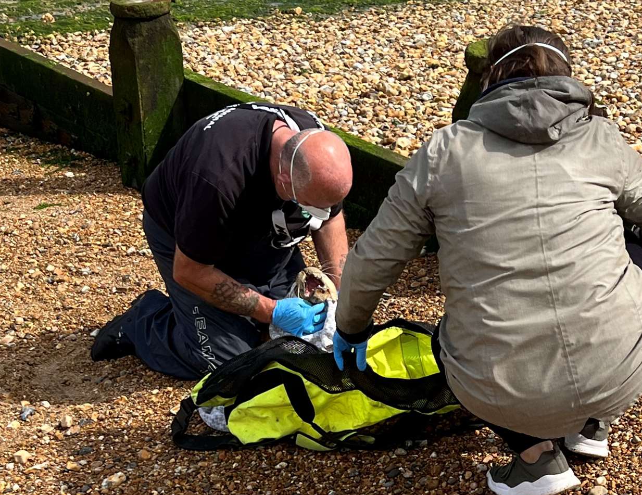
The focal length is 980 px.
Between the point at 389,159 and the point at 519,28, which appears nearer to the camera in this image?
the point at 519,28

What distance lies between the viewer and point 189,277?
12.2 ft

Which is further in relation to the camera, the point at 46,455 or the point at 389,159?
the point at 389,159

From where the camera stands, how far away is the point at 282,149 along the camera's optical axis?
3.47 m

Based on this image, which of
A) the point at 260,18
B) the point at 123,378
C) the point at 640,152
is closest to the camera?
the point at 123,378

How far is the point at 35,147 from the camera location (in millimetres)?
6563

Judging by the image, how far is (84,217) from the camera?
214 inches

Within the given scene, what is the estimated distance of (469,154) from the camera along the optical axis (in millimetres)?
2615

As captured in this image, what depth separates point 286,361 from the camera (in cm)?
344

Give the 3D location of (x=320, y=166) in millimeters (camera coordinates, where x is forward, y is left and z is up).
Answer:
(3336, 2, 275)

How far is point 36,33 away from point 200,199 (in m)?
4.94

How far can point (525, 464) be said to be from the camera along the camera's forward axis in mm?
3015

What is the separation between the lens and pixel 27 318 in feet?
15.0

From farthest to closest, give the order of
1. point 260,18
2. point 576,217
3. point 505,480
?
point 260,18 → point 505,480 → point 576,217

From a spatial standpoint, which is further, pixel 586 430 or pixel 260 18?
pixel 260 18

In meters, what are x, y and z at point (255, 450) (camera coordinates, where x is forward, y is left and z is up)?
(3.51, 0.24, -0.73)

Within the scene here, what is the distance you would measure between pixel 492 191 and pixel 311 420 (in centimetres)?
121

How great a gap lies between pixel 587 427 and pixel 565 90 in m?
1.10

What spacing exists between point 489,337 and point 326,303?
4.29ft

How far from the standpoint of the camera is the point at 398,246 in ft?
8.96

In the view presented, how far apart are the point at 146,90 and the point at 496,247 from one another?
3.26m

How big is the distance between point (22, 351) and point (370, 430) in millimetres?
1755

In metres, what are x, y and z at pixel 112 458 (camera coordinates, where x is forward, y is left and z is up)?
(3.55, 0.76, -0.76)
